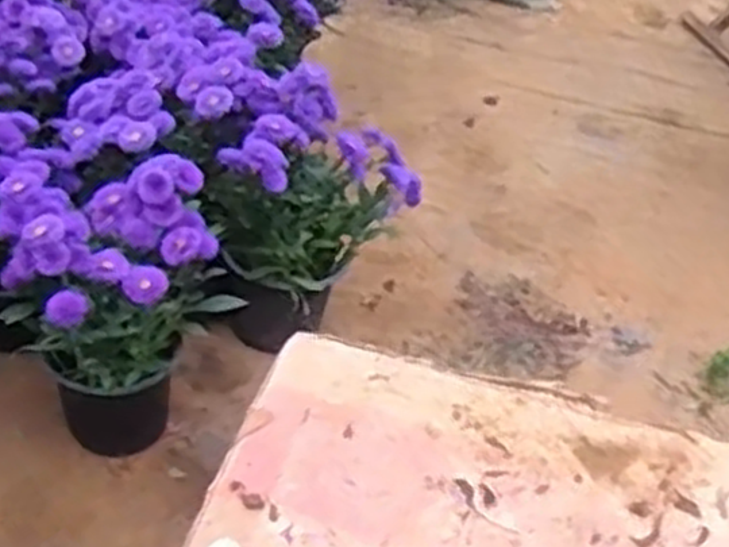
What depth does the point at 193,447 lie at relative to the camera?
1.17 m

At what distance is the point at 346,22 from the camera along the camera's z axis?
2.17m

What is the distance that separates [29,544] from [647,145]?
52.45 inches

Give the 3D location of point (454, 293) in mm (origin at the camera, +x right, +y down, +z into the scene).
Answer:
(121, 31, 1472)

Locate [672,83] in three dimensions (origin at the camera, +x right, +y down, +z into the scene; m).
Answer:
(0.586, -0.364, 2.164)

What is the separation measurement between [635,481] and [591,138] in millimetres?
1116

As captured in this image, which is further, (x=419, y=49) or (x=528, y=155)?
(x=419, y=49)

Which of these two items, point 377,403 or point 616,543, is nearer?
point 616,543

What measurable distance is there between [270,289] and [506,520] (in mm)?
500

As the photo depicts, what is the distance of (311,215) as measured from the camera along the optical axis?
123.4 centimetres

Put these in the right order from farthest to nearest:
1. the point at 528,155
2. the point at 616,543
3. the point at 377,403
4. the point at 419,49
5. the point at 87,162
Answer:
1. the point at 419,49
2. the point at 528,155
3. the point at 87,162
4. the point at 377,403
5. the point at 616,543

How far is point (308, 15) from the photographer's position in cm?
162.8

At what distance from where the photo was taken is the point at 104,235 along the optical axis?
40.99 inches

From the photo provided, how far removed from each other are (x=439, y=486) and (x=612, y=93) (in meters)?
1.39

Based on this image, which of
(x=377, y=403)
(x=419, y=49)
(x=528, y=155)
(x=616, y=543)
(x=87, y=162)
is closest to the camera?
(x=616, y=543)

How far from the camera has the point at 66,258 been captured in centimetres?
97.7

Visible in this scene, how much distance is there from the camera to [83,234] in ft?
3.38

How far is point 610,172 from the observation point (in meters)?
1.83

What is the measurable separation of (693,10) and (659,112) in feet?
1.74

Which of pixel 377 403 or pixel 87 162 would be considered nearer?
pixel 377 403

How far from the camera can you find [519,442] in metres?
0.91

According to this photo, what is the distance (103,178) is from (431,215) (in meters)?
0.65

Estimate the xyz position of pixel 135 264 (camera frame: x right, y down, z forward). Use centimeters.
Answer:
(-23.5, -1.1, 102.9)
